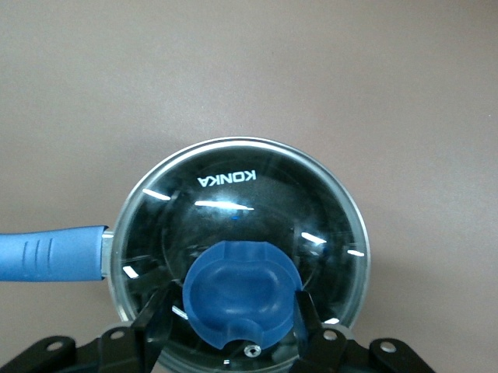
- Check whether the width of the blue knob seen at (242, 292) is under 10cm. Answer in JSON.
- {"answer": true}
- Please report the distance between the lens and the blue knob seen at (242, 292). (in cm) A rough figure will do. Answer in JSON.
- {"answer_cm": 15}
